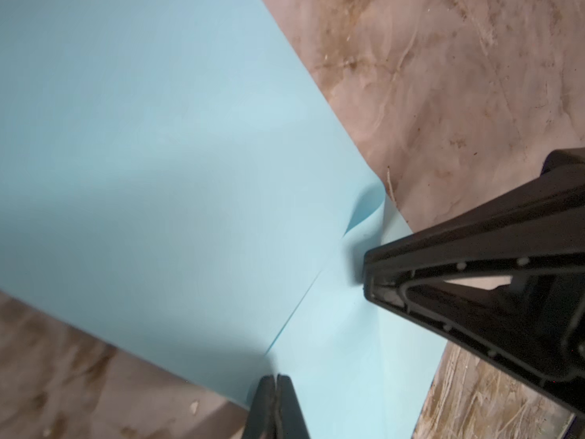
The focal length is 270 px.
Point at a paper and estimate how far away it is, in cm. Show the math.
Position in the image: (133, 157)
Endpoints: (108, 342), (273, 19)
Size in the image = sqrt((273 - 108)^2 + (342 - 19)^2) = 363 px
Real size: about 10.2 cm
Distance from the camera = focal length * real size / size in the image = 270 * 10.2 / 363 = 7.6 cm
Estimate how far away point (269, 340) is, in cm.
9.6
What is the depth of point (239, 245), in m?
0.087
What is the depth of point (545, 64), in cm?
18.5
